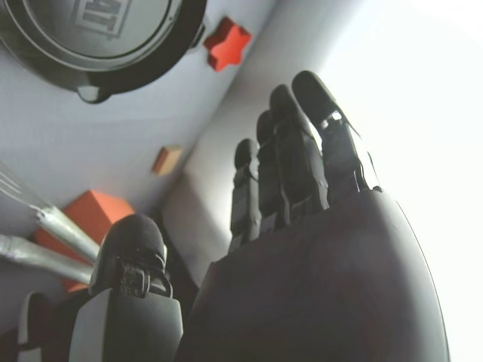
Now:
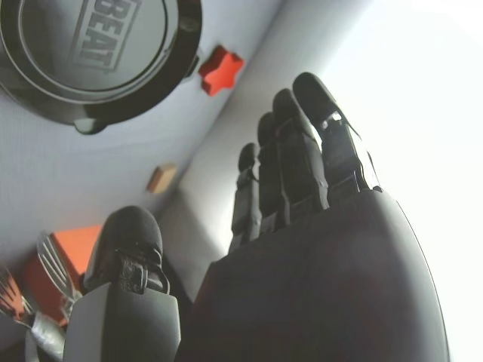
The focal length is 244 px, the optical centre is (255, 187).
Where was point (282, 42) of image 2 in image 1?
[292, 16]
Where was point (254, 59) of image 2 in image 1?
[263, 35]
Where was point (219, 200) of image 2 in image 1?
[225, 183]
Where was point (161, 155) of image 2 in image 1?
[166, 135]
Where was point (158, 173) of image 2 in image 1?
[163, 154]
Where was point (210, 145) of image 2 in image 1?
[217, 126]
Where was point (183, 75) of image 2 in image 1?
[189, 45]
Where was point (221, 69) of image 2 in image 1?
[228, 42]
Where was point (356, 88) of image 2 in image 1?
[368, 64]
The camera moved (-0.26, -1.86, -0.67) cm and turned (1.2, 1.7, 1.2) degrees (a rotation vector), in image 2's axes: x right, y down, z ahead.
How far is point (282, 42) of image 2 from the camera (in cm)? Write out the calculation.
Match in image 1: (292, 16)
Lens distortion: small
With the camera's turn undone = (292, 16) rotated by (-1.2, -1.7, -1.2) degrees = (281, 23)
Shift in y = 23 − 42 = -19 px
Pixels from centre = 23 − 187 = -164 px
Depth = (focal length × move down − pixels from centre × move ahead) ÷ shift = (244 × (-1.86) − (-164) × (-0.67)) ÷ (-19) = (-453.84 − 109.88) ÷ (-19) = -563.72 ÷ (-19) = 29.7 cm
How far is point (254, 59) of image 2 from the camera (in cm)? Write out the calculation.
Match in image 1: (263, 35)
Lens distortion: small
With the camera's turn undone = (263, 35) rotated by (-1.2, -1.7, -1.2) degrees = (253, 42)
Shift in y = 42 − 59 = -17 px
Pixels from centre = 42 − 187 = -145 px
Depth = (focal length × move down − pixels from centre × move ahead) ÷ shift = (244 × (-1.86) − (-145) × (-0.67)) ÷ (-17) = (-453.84 − 97.15) ÷ (-17) = -550.99 ÷ (-17) = 32.4 cm
